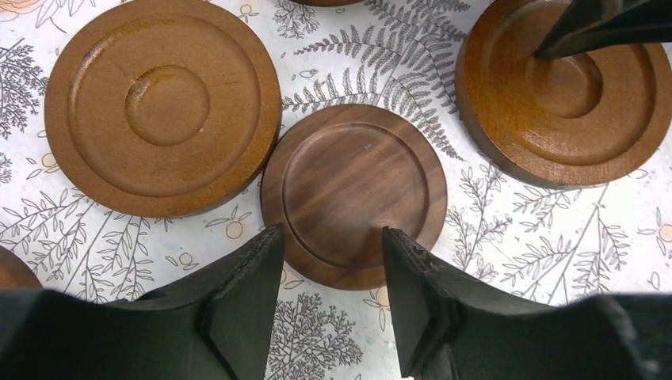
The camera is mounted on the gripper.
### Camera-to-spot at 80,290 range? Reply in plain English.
About 6.2 inches from the camera.

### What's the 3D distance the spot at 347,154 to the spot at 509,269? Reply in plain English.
About 3.9 inches, straight-line.

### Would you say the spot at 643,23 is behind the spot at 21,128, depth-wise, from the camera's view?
no

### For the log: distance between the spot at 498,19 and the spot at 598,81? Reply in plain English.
Close to 2.4 inches.

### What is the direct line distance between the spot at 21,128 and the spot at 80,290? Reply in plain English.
About 3.4 inches.

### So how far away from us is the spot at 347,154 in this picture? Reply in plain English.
It's roughly 6.5 inches from the lens.

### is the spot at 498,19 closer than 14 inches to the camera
yes

